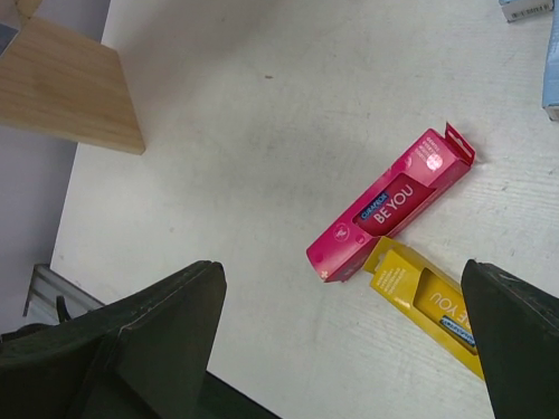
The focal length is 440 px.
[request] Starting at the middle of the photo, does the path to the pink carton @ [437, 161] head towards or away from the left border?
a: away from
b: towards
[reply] a
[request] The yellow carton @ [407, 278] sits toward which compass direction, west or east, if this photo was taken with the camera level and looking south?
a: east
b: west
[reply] b
